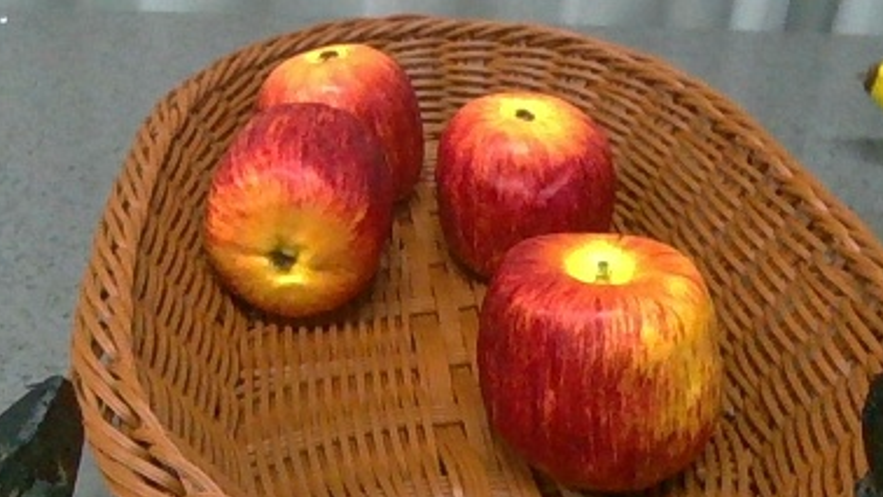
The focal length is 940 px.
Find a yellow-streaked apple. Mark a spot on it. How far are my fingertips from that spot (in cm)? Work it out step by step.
Where the fingertips would meet: pixel (454, 392), depth ~ 10.2 cm
Yellow-streaked apple: pixel (297, 218), depth ~ 30.7 cm
Forward = object depth - fingertip depth = 30.7 - 10.2 = 20.5 cm
Right of the fingertips ~ -3.4 cm
Down from the fingertips ~ -1.4 cm
Distance = sqrt(forward**2 + right**2 + down**2) = sqrt(20.5**2 + (-3.4)**2 + (-1.4)**2) = 20.8 cm
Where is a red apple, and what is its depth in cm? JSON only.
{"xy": [599, 362], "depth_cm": 23.5}
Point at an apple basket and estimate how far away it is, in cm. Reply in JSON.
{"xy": [318, 463], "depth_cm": 27.7}
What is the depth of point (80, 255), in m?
0.393
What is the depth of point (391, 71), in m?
0.383
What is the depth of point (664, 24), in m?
0.691
